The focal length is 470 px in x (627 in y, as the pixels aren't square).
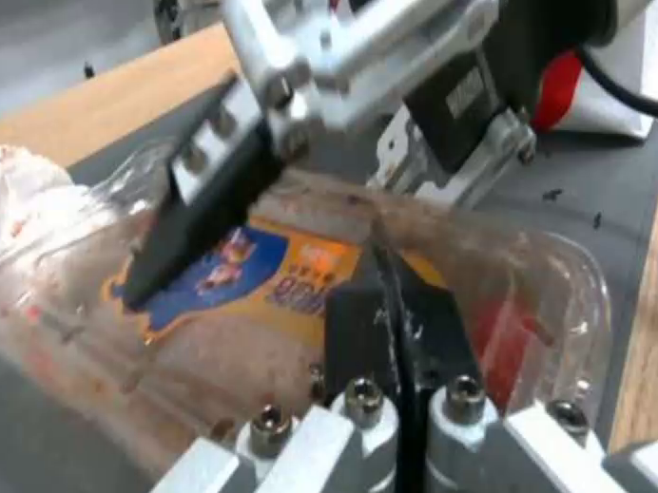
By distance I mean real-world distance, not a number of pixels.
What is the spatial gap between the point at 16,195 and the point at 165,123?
20.5 cm

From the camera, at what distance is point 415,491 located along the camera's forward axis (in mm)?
100

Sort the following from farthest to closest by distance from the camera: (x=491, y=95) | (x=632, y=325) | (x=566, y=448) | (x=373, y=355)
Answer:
1. (x=632, y=325)
2. (x=491, y=95)
3. (x=373, y=355)
4. (x=566, y=448)

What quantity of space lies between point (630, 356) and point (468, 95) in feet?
0.315

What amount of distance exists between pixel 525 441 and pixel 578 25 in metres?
0.086

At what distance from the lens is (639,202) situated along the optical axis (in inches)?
8.52

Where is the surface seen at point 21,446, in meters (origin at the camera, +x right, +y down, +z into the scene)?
(-0.110, 0.054, 0.164)

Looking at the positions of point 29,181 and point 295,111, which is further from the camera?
point 29,181

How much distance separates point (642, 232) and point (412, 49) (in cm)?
16.6

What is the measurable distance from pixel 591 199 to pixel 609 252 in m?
0.035

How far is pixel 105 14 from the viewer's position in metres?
2.976

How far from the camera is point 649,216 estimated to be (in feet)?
0.685

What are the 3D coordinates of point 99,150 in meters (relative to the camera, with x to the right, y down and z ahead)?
(-0.189, -0.059, 0.386)

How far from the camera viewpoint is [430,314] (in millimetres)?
112

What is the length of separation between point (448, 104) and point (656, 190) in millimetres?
167

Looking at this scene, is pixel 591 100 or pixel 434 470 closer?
pixel 434 470

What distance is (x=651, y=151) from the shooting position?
9.78 inches

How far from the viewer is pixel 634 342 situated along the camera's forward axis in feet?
0.518

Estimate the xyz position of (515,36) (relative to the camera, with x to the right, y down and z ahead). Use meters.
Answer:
(0.048, -0.040, 0.119)

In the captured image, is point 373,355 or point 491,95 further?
point 491,95

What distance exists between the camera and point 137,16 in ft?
10.347

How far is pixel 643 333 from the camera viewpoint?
0.160 meters

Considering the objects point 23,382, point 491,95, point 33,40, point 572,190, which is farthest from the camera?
point 33,40
